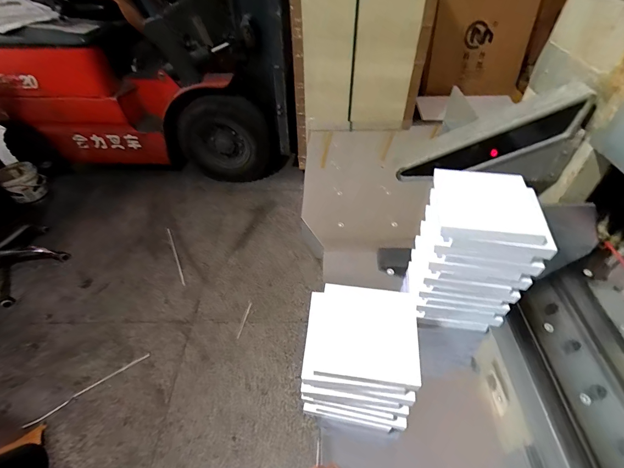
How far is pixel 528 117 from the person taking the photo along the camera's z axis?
650mm

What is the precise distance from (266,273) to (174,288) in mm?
490

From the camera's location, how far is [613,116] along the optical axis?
61.6 cm

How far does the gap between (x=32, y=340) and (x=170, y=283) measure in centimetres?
65.4

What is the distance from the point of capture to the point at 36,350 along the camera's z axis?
1490 mm

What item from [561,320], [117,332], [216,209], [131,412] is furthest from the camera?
[216,209]

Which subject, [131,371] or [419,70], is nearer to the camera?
[131,371]

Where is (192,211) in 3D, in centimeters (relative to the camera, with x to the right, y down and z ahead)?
(-73.3, -14.0, 200.0)

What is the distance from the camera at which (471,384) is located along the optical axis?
4.369 feet

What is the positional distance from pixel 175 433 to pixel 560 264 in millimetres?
1448

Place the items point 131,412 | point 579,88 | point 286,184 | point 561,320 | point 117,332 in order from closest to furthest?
point 579,88
point 561,320
point 131,412
point 117,332
point 286,184

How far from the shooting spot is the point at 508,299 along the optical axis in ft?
1.955

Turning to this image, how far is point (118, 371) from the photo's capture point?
57.10 inches

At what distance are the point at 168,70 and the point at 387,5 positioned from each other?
56.56 inches

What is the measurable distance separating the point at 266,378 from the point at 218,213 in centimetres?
104.7

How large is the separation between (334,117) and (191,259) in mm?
1303

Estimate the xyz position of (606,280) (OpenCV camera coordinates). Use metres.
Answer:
(0.818, 0.129, 0.907)

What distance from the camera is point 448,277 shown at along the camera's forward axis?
23.15 inches

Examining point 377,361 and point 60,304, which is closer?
point 377,361

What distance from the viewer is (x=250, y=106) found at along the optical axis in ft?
6.682

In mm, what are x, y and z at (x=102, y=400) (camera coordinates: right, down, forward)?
(-881, 703, 1374)

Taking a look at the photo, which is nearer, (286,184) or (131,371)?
(131,371)

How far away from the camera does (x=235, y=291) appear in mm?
1787
